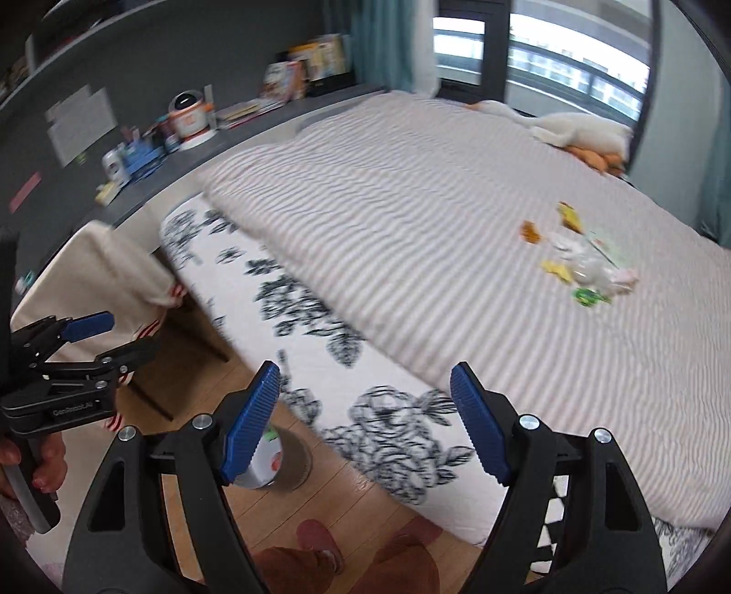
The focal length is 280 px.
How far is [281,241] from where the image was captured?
53.2cm

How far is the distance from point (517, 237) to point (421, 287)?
11.11 inches

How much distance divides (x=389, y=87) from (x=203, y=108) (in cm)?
91.8

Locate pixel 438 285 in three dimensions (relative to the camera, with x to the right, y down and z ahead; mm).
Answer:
(114, -13, 428)

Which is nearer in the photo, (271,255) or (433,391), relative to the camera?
(433,391)

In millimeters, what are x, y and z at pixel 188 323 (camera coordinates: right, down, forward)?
(-910, 150, 1247)

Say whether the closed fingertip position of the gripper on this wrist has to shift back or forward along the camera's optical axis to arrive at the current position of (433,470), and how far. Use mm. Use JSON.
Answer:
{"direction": "forward", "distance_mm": 178}

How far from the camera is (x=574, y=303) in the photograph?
422mm

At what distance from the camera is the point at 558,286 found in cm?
45.1

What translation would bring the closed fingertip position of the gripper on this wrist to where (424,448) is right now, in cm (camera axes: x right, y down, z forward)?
(7.7, 16.6, 19.7)

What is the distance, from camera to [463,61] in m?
1.060

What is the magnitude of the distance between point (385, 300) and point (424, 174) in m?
0.436

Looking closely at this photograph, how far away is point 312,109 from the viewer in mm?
993

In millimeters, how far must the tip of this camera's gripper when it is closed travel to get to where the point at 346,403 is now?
283

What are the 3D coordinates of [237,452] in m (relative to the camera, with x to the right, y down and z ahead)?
(-0.038, 0.047, 0.068)

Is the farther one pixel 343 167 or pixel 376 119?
pixel 376 119

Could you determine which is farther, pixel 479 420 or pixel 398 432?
pixel 398 432

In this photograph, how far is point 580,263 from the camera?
0.441 meters

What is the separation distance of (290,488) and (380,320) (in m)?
0.798

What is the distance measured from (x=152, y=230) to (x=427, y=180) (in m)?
0.887

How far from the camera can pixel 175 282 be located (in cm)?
67.2

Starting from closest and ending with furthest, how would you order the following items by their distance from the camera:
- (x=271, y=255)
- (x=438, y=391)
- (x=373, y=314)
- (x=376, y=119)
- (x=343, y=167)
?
(x=438, y=391) → (x=373, y=314) → (x=271, y=255) → (x=343, y=167) → (x=376, y=119)

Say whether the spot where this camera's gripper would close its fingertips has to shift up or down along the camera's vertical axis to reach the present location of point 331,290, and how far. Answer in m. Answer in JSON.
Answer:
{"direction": "up", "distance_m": 0.043}

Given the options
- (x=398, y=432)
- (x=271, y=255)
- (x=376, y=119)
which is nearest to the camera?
(x=398, y=432)

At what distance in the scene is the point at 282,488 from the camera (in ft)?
2.608

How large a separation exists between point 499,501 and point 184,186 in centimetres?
113.3

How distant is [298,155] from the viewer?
738 millimetres
